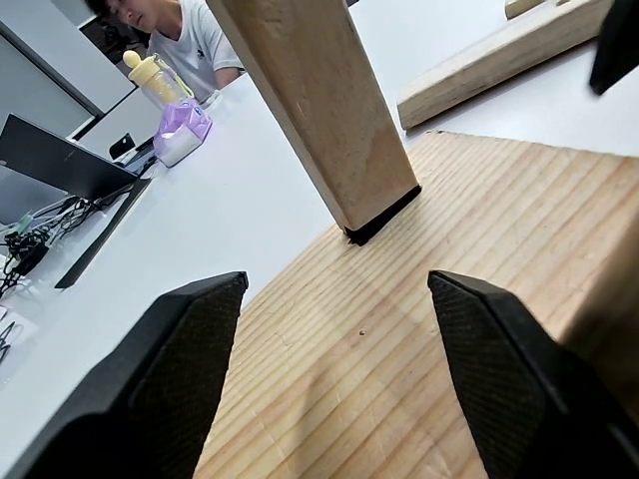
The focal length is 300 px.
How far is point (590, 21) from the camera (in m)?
0.162
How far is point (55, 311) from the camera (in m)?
0.403
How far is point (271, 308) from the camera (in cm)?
16.7
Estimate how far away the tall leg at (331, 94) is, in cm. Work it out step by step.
Real span ≈ 4.7 cm
Edges: (279, 125), (372, 71)
Span in pixels = sqrt((372 - 279)^2 + (125 - 71)^2) = 108 px
Distance from the camera = focal length * real span / span in pixels = 300 * 4.7 / 108 = 13.1 cm
